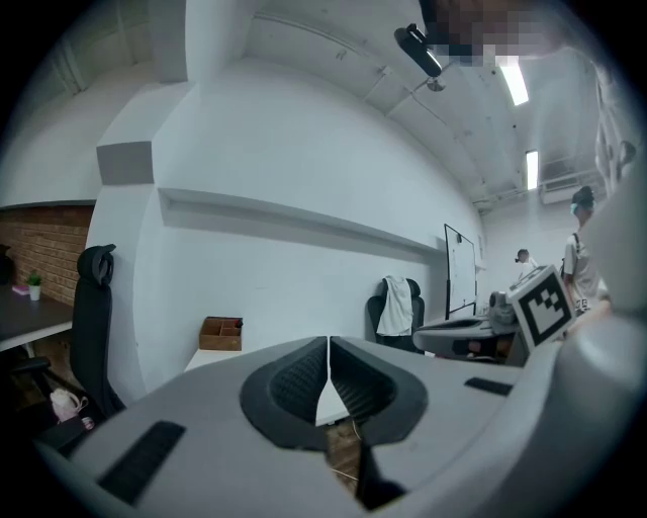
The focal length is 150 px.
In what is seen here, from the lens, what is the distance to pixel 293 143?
2.783ft

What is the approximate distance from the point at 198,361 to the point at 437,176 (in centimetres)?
311.9

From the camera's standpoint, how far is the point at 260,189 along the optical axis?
0.729 meters

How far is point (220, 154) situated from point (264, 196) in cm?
36.5

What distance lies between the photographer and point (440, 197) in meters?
1.761

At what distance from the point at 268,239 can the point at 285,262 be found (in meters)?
0.176

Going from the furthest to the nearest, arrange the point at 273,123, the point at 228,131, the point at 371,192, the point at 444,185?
the point at 444,185
the point at 371,192
the point at 273,123
the point at 228,131

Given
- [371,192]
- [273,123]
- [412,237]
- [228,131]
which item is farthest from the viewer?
[412,237]

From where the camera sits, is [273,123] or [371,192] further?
[371,192]

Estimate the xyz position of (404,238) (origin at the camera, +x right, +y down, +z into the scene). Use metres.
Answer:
(0.698, -0.172, 1.235)

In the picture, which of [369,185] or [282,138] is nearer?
[282,138]

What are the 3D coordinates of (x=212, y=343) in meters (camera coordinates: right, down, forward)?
(-0.507, 0.388, 0.546)

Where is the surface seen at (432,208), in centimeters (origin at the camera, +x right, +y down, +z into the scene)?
(129.0, -59.1, 156.8)

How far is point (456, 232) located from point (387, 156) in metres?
1.247

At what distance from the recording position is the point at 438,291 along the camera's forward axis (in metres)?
1.723

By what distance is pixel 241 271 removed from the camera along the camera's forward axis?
0.793 metres

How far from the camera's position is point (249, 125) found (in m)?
0.723

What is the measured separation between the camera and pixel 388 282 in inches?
45.57

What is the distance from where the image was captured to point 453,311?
1.287m

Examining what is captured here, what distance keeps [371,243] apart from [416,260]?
68.9cm

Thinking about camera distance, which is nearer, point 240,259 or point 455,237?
point 240,259

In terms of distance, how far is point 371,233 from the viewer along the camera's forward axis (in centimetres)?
117.4

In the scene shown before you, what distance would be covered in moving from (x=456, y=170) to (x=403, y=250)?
2460 mm
